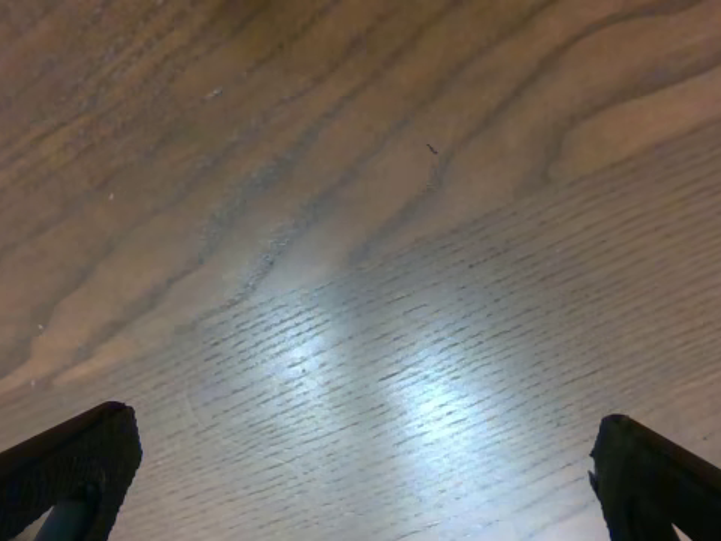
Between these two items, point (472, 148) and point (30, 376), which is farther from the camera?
point (30, 376)

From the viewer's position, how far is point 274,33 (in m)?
0.156

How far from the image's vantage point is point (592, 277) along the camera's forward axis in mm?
185

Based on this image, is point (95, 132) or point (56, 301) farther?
point (56, 301)

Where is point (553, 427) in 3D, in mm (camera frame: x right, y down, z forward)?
(85, 69, 214)

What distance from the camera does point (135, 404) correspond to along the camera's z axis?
21.8 cm

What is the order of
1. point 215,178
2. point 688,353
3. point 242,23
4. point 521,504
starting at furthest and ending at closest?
point 521,504, point 688,353, point 215,178, point 242,23

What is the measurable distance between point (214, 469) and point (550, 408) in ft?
0.516

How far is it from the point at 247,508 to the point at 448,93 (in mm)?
212

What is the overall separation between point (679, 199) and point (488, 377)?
0.098m

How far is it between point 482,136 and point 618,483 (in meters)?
0.116

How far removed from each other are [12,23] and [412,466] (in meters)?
0.230

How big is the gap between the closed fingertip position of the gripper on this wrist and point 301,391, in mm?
121

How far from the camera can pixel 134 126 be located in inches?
6.66

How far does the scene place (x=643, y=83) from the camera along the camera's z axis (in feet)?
0.516

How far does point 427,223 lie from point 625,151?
0.236 ft

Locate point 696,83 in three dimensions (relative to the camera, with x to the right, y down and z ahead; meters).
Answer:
(0.110, -0.061, 0.157)

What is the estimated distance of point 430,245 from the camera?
18.3 centimetres

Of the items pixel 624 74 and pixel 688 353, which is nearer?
pixel 624 74

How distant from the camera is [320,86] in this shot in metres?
0.162

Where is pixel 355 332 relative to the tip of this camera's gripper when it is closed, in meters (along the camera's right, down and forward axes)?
(-0.002, -0.009, 0.104)

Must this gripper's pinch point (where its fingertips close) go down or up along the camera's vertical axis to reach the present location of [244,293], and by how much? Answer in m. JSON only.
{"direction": "up", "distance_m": 0.025}

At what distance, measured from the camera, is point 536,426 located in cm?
21.4

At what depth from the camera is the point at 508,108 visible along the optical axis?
0.162 m

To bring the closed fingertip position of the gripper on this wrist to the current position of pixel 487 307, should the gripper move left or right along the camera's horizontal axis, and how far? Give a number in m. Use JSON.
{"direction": "right", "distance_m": 0.050}

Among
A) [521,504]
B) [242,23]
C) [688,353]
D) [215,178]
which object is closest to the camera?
[242,23]

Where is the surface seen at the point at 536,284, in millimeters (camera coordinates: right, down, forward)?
(68, 5, 187)
